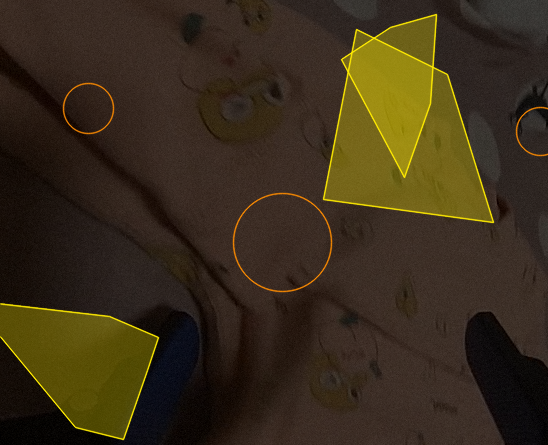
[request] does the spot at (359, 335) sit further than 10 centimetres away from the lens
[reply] Yes
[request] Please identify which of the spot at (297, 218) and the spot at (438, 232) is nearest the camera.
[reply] The spot at (297, 218)
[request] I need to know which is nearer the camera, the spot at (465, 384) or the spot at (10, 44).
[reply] The spot at (10, 44)
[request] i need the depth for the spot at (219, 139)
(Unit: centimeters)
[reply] About 14.5 centimetres
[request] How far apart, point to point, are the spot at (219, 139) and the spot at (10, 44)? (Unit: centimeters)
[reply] About 8.3 centimetres
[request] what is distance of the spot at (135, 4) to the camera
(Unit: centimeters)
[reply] About 13.2 centimetres
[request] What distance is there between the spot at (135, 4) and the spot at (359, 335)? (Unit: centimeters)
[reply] About 16.9 centimetres
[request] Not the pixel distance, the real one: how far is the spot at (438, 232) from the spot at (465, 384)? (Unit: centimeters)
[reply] About 10.8 centimetres
